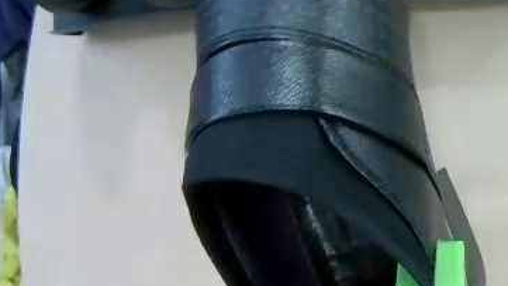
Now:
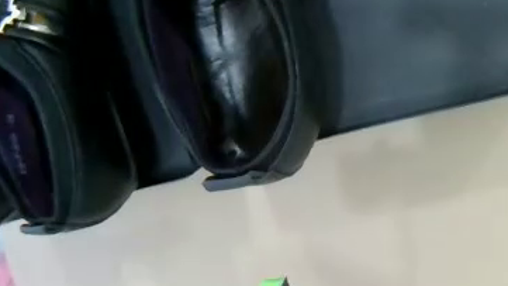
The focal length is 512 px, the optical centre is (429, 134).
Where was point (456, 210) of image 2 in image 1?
[434, 62]
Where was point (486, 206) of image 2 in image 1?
[459, 61]
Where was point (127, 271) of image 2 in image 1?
[120, 97]
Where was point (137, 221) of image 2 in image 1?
[146, 51]
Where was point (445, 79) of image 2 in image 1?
out of view
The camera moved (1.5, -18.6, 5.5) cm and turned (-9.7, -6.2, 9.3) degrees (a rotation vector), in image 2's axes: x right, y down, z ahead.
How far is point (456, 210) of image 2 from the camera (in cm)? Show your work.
In image 1: (434, 62)
Lens distortion: small
With the camera's turn undone = (434, 62) rotated by (9.7, 6.2, -9.3) degrees = (471, -34)
Shift in y = -34 - 210 = -244 px
Pixels from centre = -34 - 134 = -168 px
Depth = (focal length * move down - pixels from centre * move ahead) / shift = (512 * (-18.6) - (-168) * 5.5) / (-244) = (-9523.2 - (-924)) / (-244) = -8599.2 / (-244) = 35.2 cm
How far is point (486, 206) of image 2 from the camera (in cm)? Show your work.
In image 1: (459, 61)
Lens distortion: small
With the camera's turn undone = (459, 61) rotated by (9.7, 6.2, -9.3) degrees = (497, -40)
Shift in y = -40 - 206 = -246 px
Pixels from centre = -40 - 134 = -174 px
Depth = (focal length * move down - pixels from centre * move ahead) / shift = (512 * (-18.6) - (-174) * 5.5) / (-246) = (-9523.2 - (-957)) / (-246) = -8566.2 / (-246) = 34.8 cm
